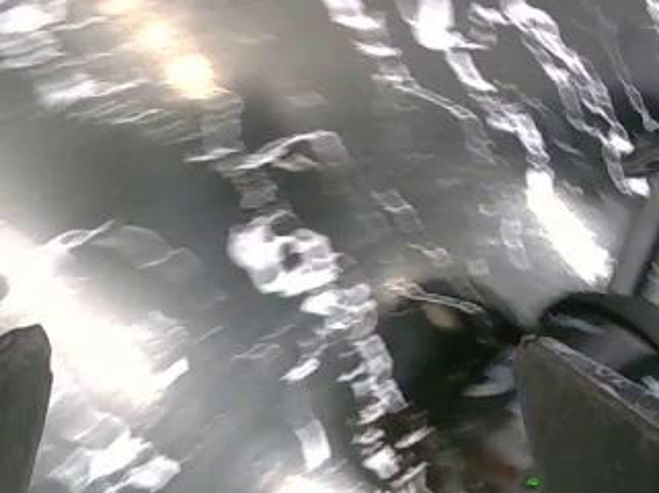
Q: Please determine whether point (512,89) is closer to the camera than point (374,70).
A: No.
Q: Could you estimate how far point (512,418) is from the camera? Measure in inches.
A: 13.3 inches.
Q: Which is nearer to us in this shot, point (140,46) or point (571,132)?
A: Point (140,46).
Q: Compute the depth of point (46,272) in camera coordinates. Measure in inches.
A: 9.4 inches.
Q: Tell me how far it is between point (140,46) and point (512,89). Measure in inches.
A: 7.7 inches.
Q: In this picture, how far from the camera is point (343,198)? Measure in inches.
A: 12.5 inches.
